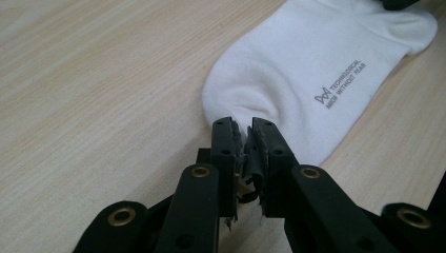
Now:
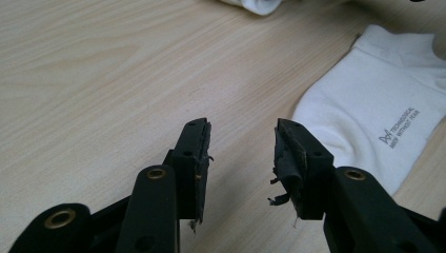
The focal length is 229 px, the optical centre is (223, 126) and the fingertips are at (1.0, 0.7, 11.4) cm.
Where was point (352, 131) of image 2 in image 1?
[279, 90]
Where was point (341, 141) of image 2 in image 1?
[264, 104]
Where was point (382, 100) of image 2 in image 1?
[323, 54]
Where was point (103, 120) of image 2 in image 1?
out of view
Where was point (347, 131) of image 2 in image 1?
[273, 91]
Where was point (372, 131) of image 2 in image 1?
[307, 90]
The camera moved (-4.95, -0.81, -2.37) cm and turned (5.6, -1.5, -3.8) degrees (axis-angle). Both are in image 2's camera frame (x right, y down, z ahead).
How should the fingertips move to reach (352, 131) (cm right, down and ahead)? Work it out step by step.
In image 1: (279, 90)
Lens distortion: small
With the camera's turn undone = (279, 90) rotated by (-5.6, 1.5, 3.8) degrees = (286, 116)
Parallax in x = 286 − 352 = -66 px
Pixels from centre = 286 − 223 = 63 px
Depth = (focal length × move right − pixels from centre × move ahead) ÷ parallax = (229 × (-4.95) − 63 × (-2.37)) ÷ (-66) = (-1133.55 − (-149.31)) ÷ (-66) = -984.24 ÷ (-66) = 14.9 cm
Right of the camera = (x − centre x) × depth ÷ focal length = (352 − 223) × 14.9 ÷ 229 = 8.4 cm
Down from the camera = (y − centre y) × depth ÷ focal length = (131 − 126) × 14.9 ÷ 229 = 0.3 cm
Offset = (right, down, depth) − fingertips = (8.4, 0.3, 14.9) − (1.0, 0.7, 11.4) = (7.4, -0.4, 3.5) cm
Between the fingers? no
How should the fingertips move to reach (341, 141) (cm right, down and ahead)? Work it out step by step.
In image 1: (264, 104)
Lens distortion: small
With the camera's turn undone = (264, 104) rotated by (-5.6, 1.5, 3.8) degrees = (271, 129)
Parallax in x = 271 − 341 = -70 px
Pixels from centre = 271 − 223 = 48 px
Depth = (focal length × move right − pixels from centre × move ahead) ÷ parallax = (229 × (-4.95) − 48 × (-2.37)) ÷ (-70) = (-1133.55 − (-113.76)) ÷ (-70) = -1019.79 ÷ (-70) = 14.6 cm
Right of the camera = (x − centre x) × depth ÷ focal length = (341 − 223) × 14.6 ÷ 229 = 7.5 cm
Down from the camera = (y − centre y) × depth ÷ focal length = (141 − 126) × 14.6 ÷ 229 = 1.0 cm
Offset = (right, down, depth) − fingertips = (7.5, 1.0, 14.6) − (1.0, 0.7, 11.4) = (6.5, 0.3, 3.2) cm
Between the fingers? no
